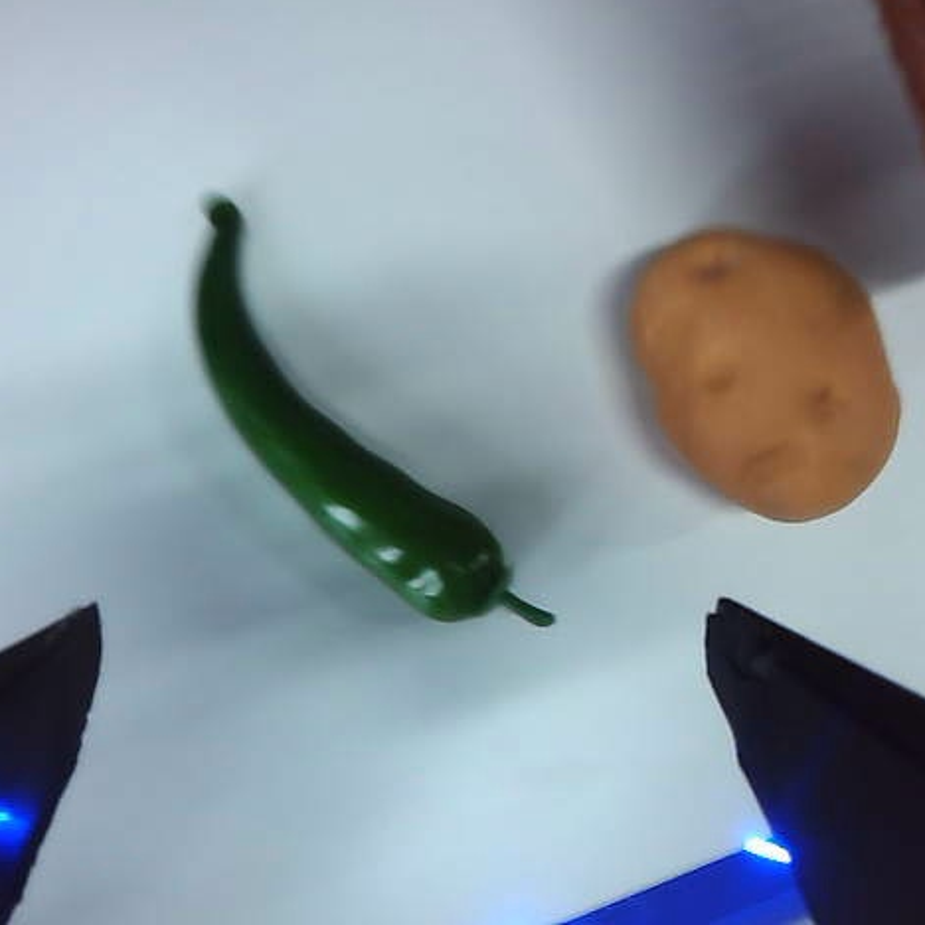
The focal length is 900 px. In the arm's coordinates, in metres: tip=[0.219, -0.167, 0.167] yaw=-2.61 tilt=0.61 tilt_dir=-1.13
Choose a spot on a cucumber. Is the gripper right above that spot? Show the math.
Cucumber: pixel (335, 447)
Spot straight below the gripper: (378, 656)
Offset right in the picture ≈ -0.013 m
Offset up in the picture ≈ 0.056 m
Picture right, in the arm's axes = (cos(yaw), sin(yaw)) = (cos(-2.61), sin(-2.61)) = (-0.862, -0.507)
Picture up, in the arm's axes = (-sin(yaw), cos(yaw)) = (0.507, -0.862)
Move = offset right × picture right + offset up × picture up = -0.013 × (-0.862, -0.507) + 0.056 × (0.507, -0.862) = (0.040, -0.042) m
Goal = tip + move = (0.219, -0.167) + (0.040, -0.042) = (0.259, -0.209) m
Distance to move = √(0.040² + (-0.042)²) = 0.058 m
Lined up (within 0.02 m)? 0.058 ≥ 0.02, so no
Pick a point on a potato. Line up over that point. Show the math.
Potato: pixel (763, 372)
Spot straight below the gripper: (378, 656)
Offset right in the picture ≈ 0.100 m
Offset up in the picture ≈ 0.072 m
Picture right, in the arm's axes = (cos(yaw), sin(yaw)) = (cos(-2.61), sin(-2.61)) = (-0.862, -0.507)
Picture up, in the arm's axes = (-sin(yaw), cos(yaw)) = (0.507, -0.862)
Move = offset right × picture right + offset up × picture up = 0.100 × (-0.862, -0.507) + 0.072 × (0.507, -0.862) = (-0.050, -0.113) m
Goal = tip + move = (0.219, -0.167) + (-0.050, -0.113) = (0.169, -0.280) m
Distance to move = √((-0.050)² + (-0.113)²) = 0.124 m
Lined up before moving (within 0.02 m)? 0.124 ≥ 0.02, so no
